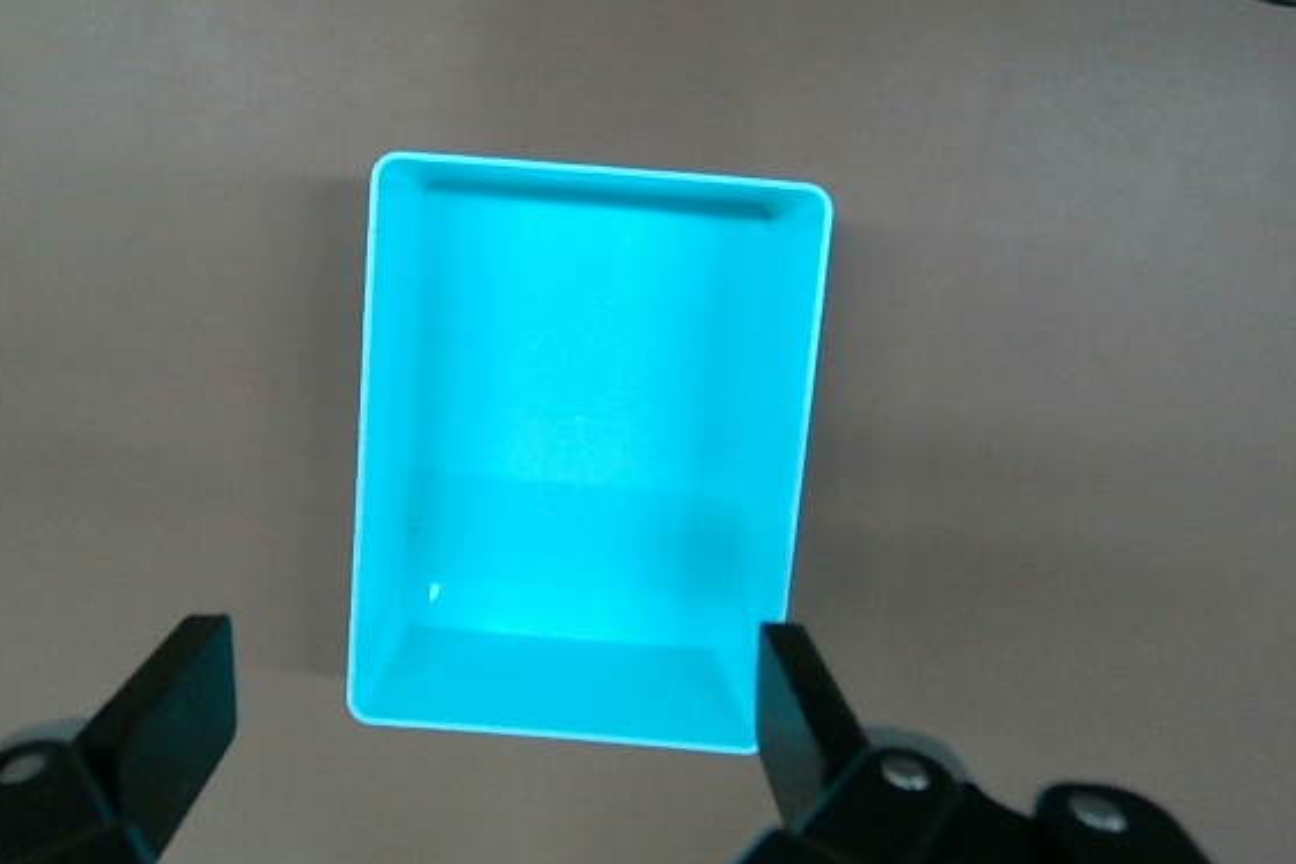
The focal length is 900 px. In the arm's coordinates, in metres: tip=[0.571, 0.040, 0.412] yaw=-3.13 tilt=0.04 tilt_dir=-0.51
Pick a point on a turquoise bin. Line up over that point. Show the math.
Turquoise bin: at (590, 336)
Going straight down, the gripper lands at: (562, 345)
Offset right in the picture ≈ 0.018 m
Offset up in the picture ≈ 0.007 m
Picture right, in the arm's axes = (cos(yaw), sin(yaw)) = (cos(-3.13), sin(-3.13)) = (-1.000, -0.012)
Picture up, in the arm's axes = (-sin(yaw), cos(yaw)) = (0.012, -1.000)
Move = offset right × picture right + offset up × picture up = 0.018 × (-1.000, -0.012) + 0.007 × (0.012, -1.000) = (-0.018, -0.007) m
New position = tip + move = (0.571, 0.040) + (-0.018, -0.007) = (0.553, 0.033) m
Length of the move = √((-0.018)² + (-0.007)²) = 0.019 m
Already lined up (within 0.02 m)? 0.019 < 0.02, so yes
